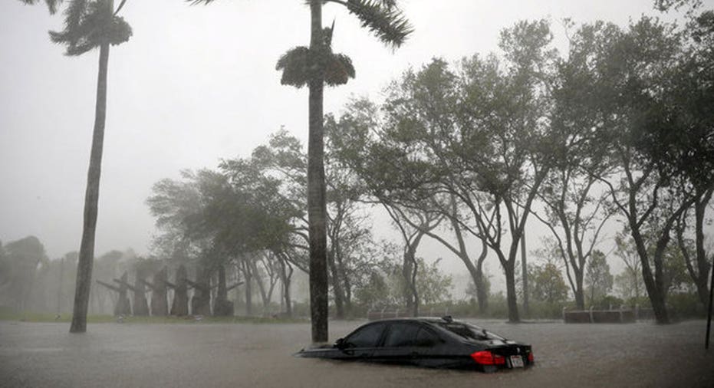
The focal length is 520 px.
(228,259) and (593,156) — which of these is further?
(228,259)

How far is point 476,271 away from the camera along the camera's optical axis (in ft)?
132

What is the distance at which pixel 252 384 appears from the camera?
823cm

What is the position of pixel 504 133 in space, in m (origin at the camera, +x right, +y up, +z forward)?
(6.90, 2.86, 24.50)

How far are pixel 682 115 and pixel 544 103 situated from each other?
724cm

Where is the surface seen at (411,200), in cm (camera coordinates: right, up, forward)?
(283, -34, 2719)

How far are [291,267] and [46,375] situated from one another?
3648cm

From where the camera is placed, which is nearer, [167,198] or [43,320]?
[43,320]

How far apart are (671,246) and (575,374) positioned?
31935 millimetres

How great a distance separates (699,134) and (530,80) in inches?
374

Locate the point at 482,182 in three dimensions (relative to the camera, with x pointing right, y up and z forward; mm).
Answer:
(6290, 560, 26312)

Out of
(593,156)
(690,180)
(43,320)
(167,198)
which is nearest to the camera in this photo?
(690,180)

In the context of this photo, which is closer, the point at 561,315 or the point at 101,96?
the point at 101,96

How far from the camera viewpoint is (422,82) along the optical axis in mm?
25891

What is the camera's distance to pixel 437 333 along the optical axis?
8758mm

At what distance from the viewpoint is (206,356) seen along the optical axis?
13.0m

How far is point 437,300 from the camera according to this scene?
59.6 metres

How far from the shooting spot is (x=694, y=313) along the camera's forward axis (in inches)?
982

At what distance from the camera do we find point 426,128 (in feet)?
87.9

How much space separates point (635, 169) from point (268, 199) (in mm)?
26842

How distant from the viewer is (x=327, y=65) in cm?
1605

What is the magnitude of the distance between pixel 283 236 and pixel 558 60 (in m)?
22.5

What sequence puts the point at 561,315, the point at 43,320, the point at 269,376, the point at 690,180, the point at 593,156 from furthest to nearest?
1. the point at 43,320
2. the point at 561,315
3. the point at 593,156
4. the point at 690,180
5. the point at 269,376
